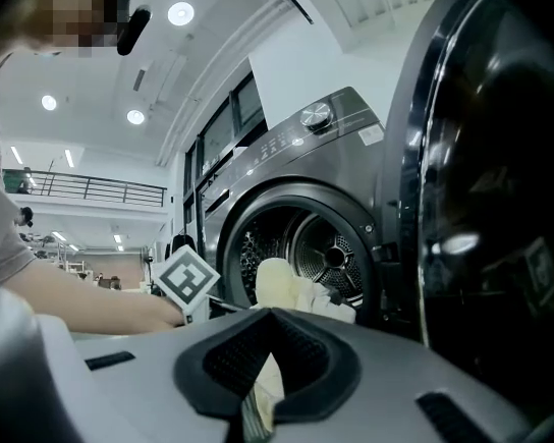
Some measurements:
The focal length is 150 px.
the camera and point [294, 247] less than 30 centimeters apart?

no

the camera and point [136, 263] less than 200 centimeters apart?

no

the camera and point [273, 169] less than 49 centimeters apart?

yes

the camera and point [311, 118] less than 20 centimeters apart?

no

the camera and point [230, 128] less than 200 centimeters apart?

no

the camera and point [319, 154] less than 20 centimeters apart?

no

